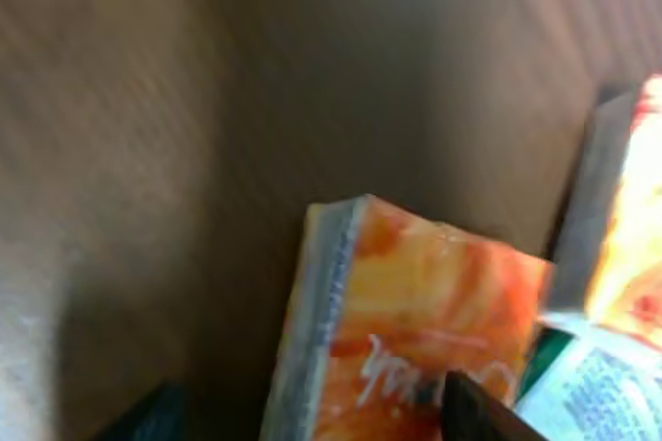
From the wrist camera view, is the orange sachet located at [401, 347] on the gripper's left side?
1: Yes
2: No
2
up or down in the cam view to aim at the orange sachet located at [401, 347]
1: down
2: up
2
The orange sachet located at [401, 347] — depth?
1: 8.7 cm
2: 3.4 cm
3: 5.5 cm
1
